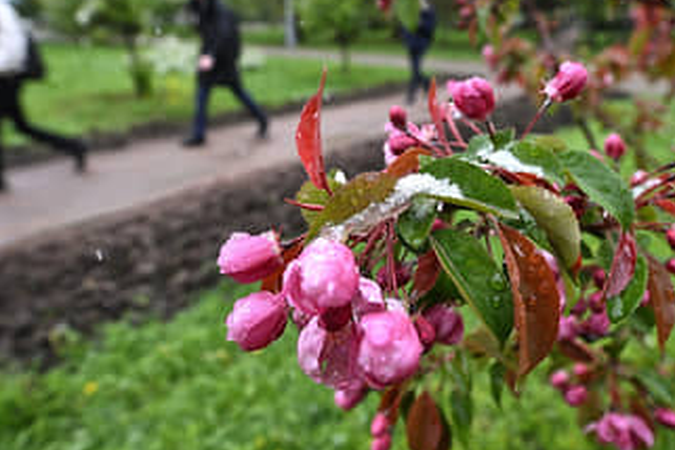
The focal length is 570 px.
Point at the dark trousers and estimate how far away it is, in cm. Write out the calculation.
Pixel: (11, 110)
Opposite edges: (1, 181), (11, 76)
Apparent size = sqrt((11 - 1)^2 + (181 - 76)^2) = 105 px
Actual size ≈ 77.8 cm
Depth = focal length * actual size / apparent size = 570 * 77.8 / 105 = 422.3 cm
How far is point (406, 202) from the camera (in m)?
0.62
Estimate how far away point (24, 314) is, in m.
2.97
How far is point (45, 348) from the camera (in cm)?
281.3
